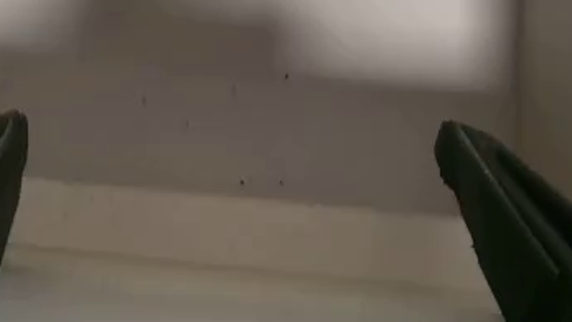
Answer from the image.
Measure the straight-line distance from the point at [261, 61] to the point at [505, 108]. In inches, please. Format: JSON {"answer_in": 5.5}
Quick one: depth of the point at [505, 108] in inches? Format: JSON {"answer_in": 12.8}
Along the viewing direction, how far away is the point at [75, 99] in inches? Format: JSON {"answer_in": 11.6}
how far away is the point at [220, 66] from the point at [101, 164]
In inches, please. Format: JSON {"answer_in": 3.4}
